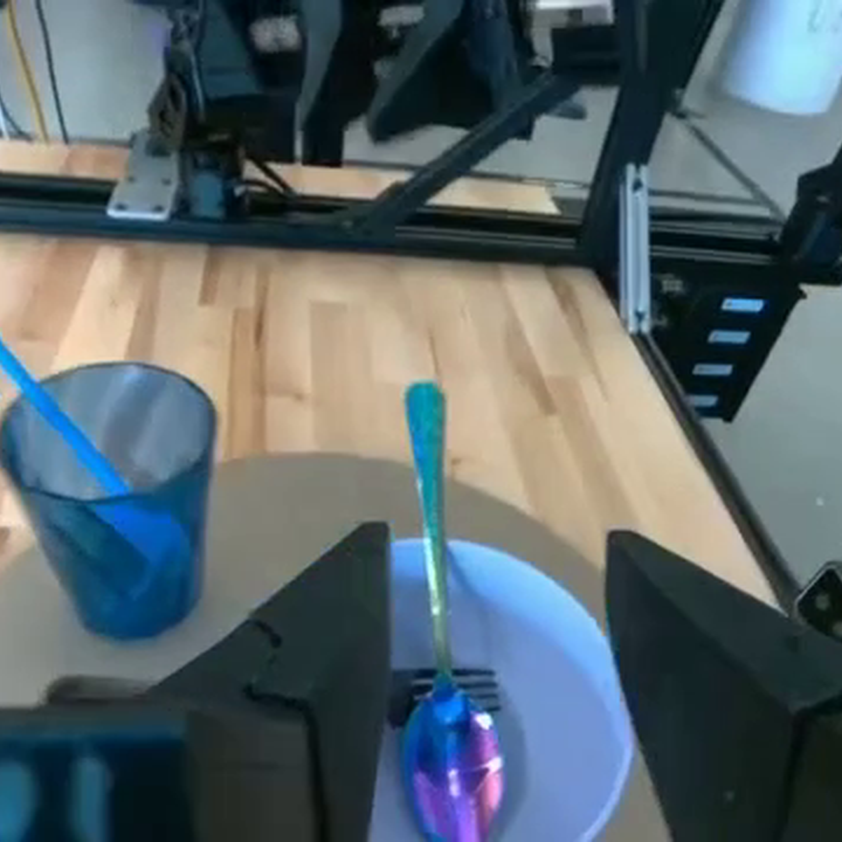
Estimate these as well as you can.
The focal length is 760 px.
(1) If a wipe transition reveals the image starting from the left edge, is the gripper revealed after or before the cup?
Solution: after
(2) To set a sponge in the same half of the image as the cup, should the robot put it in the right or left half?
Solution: left
